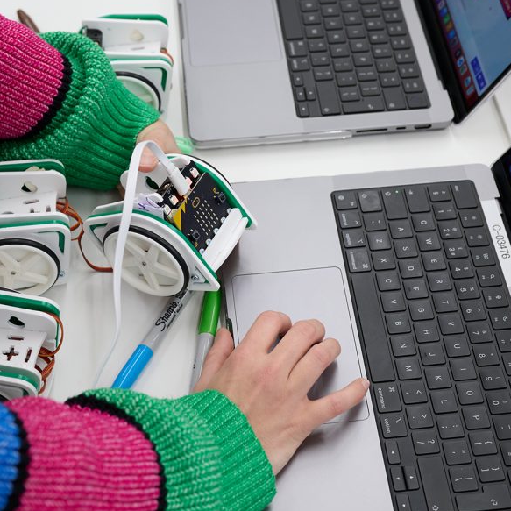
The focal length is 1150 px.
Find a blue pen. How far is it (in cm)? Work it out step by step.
Position in the image: (150, 343)
Edges: (117, 387), (187, 291)
Size in pixels = sqrt((187 - 117)**2 + (387 - 291)**2) = 119 px
Physical size ~ 9.5 cm
Distance = focal length * physical size / size in pixels = 1150 * 9.5 / 119 = 91.8 cm
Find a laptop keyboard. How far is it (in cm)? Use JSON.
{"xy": [445, 356], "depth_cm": 92.4}
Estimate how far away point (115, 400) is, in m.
0.805
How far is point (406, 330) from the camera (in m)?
0.936
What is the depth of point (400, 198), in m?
1.009
